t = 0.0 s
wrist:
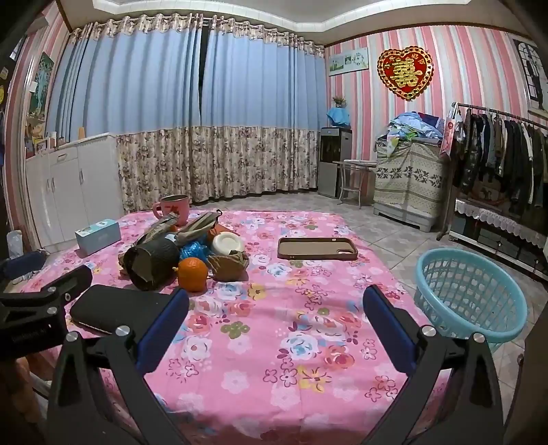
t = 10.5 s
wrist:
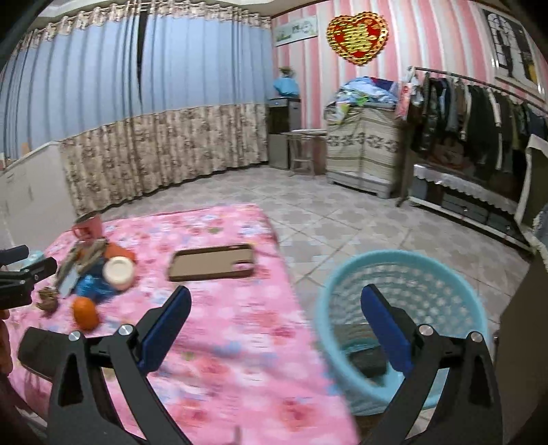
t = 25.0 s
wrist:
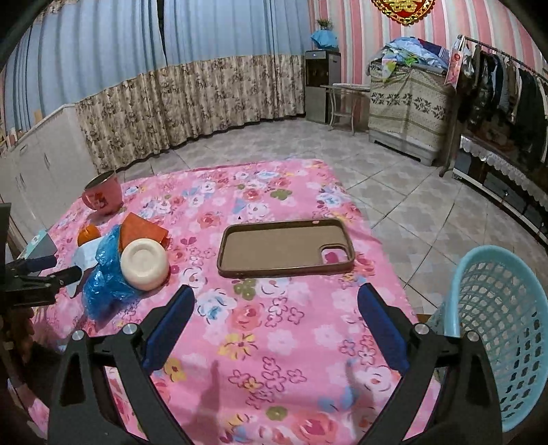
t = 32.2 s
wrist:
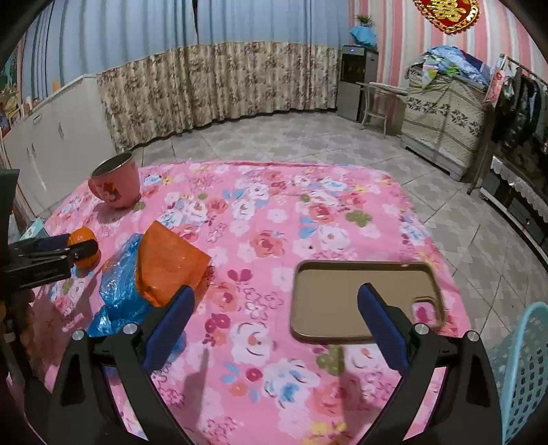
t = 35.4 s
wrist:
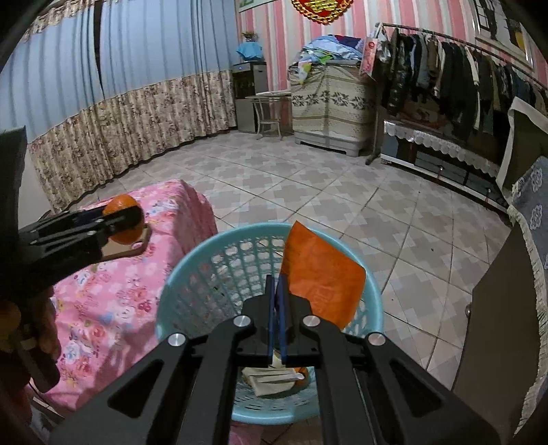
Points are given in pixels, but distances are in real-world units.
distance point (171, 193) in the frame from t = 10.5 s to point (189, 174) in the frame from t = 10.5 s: 0.413 m
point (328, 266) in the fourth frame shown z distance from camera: 0.188 m
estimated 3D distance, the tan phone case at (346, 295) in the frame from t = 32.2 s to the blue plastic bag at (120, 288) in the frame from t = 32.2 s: 0.189 m
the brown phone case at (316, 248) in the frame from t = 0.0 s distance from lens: 0.399 m
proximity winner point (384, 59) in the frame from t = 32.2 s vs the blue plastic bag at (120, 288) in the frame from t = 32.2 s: the blue plastic bag at (120, 288) in the frame from t = 32.2 s
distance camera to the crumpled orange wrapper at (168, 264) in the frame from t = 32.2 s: 0.159 m
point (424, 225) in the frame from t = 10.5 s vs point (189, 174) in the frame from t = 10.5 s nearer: point (424, 225) in the frame from t = 10.5 s
